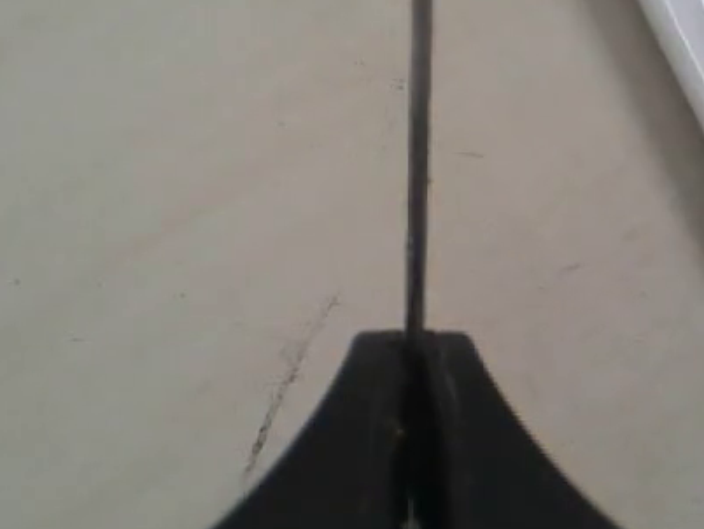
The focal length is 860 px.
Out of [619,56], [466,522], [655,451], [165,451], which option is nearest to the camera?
[466,522]

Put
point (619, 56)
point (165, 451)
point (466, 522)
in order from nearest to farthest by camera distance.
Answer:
point (466, 522) → point (619, 56) → point (165, 451)

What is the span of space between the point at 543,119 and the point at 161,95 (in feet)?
0.383

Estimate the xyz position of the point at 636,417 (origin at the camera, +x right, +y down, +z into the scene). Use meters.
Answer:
(0.086, 0.046, 0.264)

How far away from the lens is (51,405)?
0.288 meters

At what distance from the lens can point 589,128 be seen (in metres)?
0.250

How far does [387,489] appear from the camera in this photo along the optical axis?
3.20 inches

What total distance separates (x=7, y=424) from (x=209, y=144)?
4.37 inches

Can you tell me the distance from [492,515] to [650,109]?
0.198 metres

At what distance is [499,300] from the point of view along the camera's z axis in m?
0.263

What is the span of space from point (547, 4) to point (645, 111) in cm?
4.3

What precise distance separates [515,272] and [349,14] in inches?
3.65

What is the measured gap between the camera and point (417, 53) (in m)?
0.252

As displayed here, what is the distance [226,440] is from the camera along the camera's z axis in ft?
0.928

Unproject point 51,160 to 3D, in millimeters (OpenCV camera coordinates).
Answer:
(-93, -33, 274)

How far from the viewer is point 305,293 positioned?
10.66 inches

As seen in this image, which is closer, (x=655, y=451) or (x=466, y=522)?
(x=466, y=522)

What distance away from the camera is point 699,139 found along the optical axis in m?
0.246

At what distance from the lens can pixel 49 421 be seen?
0.950 feet

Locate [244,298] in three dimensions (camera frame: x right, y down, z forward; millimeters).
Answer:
(-33, 10, 274)

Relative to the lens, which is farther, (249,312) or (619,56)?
(249,312)

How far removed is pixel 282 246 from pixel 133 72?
0.230 ft

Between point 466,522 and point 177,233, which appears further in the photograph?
point 177,233
